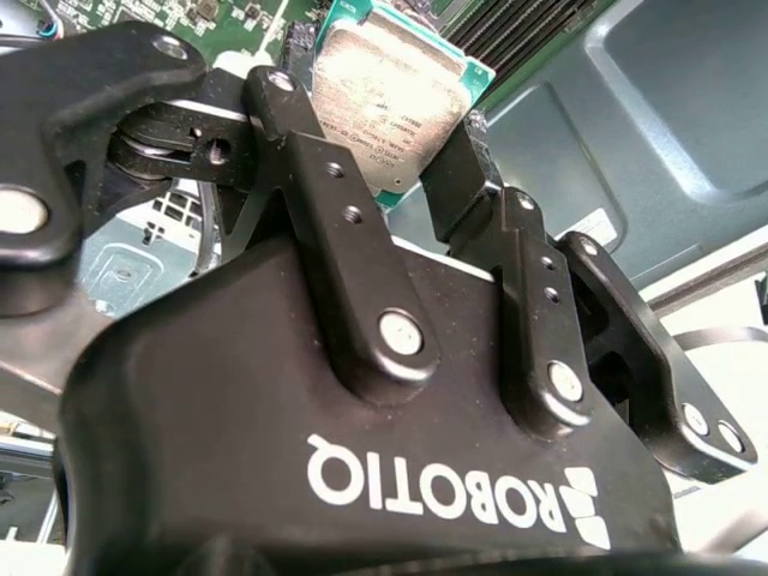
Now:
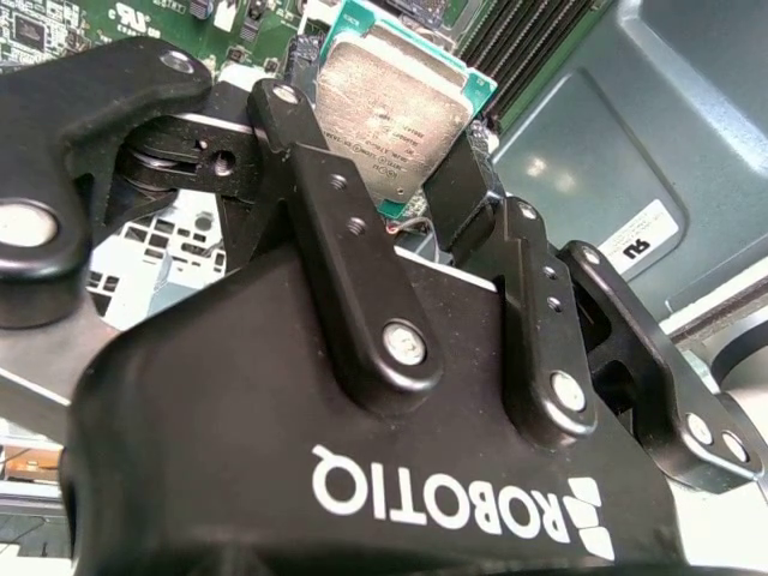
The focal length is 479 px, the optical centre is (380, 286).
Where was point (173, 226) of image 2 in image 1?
hidden
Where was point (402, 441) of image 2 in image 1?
moved
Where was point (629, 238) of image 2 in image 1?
hidden
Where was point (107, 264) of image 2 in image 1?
hidden
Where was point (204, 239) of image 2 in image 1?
hidden
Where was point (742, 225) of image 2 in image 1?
[671, 238]
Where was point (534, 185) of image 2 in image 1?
hidden
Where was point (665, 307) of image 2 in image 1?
hidden
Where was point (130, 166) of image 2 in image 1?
moved
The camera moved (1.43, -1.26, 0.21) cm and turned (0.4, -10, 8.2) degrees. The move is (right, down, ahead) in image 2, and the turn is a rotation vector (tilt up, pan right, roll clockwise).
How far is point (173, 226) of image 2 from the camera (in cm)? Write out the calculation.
Same point in image 1: hidden, so can't triangulate
Estimated depth ≈ 28.6 cm
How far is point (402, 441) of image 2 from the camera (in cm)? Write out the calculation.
Same point in image 1: it moved, so can't triangulate
Estimated depth ≈ 7.5 cm
